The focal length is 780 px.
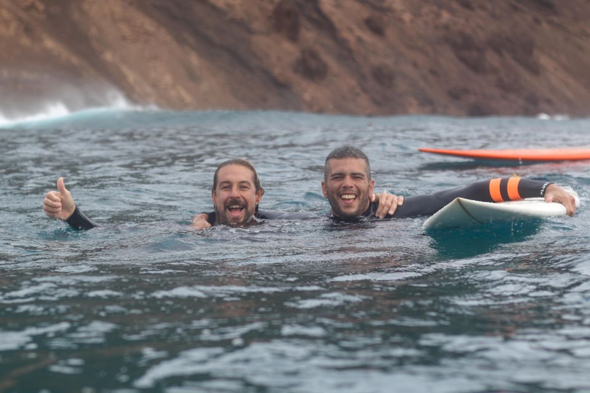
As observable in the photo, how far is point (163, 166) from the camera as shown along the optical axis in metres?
13.0

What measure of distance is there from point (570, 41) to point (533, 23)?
2.42 meters

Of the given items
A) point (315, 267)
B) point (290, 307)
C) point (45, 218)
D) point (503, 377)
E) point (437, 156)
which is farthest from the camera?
point (437, 156)

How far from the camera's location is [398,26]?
32.8 metres

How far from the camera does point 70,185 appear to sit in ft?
35.6

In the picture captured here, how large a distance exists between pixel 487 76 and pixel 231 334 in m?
31.9

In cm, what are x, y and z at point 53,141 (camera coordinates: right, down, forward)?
(-497, -113, 1600)

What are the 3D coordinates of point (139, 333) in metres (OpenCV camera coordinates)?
(-0.78, 0.69, 3.93)

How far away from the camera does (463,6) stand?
36.2 meters

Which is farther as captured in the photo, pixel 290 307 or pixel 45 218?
pixel 45 218

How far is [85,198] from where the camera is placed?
9.91 metres

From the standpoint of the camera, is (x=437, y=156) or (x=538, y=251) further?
(x=437, y=156)

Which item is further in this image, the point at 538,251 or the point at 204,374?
the point at 538,251

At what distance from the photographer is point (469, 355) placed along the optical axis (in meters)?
3.54

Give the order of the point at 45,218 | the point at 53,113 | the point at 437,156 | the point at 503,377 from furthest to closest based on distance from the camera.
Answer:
1. the point at 53,113
2. the point at 437,156
3. the point at 45,218
4. the point at 503,377

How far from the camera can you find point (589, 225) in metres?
6.86

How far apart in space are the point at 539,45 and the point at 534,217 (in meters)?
34.1

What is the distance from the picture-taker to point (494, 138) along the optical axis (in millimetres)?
19516

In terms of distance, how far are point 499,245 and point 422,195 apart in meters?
1.54

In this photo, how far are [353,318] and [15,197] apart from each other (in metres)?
6.79

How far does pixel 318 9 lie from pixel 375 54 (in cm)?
293

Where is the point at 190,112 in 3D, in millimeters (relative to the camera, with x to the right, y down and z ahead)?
(-3183, -2567, 23594)

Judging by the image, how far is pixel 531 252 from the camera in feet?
19.1
